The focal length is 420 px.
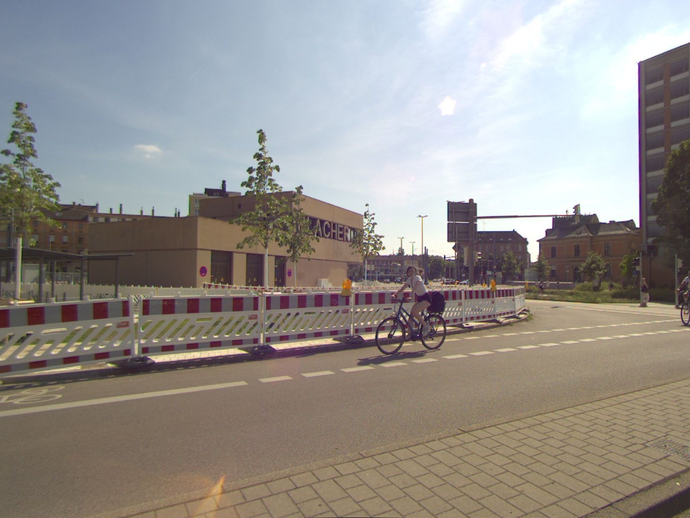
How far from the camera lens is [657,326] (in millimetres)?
11931

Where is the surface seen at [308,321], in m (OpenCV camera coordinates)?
(-1.20, 2.00, 14.26)

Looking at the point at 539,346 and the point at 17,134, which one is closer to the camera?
the point at 539,346

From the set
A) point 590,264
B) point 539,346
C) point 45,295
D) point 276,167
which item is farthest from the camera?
point 590,264

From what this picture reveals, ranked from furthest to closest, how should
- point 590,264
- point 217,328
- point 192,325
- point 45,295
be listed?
point 590,264 > point 45,295 > point 192,325 > point 217,328

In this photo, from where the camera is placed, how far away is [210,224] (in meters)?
24.1

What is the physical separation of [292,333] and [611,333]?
797 centimetres

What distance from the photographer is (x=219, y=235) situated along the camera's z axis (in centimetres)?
2465

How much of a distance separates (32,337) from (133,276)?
14448 millimetres

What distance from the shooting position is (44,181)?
12.1m

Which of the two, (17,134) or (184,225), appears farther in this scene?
(184,225)

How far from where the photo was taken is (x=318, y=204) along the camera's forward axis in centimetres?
3489

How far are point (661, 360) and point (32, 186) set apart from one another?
579 inches

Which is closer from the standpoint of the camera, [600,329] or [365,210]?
[600,329]

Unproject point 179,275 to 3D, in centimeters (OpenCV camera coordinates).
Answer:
(-900, 85, 2340)

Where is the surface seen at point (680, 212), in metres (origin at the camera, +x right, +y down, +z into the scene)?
(34.01, -4.52, 42.05)

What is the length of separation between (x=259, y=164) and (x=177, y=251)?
40.3ft

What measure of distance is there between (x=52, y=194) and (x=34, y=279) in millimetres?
15970

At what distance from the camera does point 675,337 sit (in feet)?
31.2

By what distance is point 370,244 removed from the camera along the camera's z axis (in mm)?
26355

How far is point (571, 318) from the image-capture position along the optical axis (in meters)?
14.7

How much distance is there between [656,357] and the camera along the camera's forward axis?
23.6ft

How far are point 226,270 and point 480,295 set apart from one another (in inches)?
661
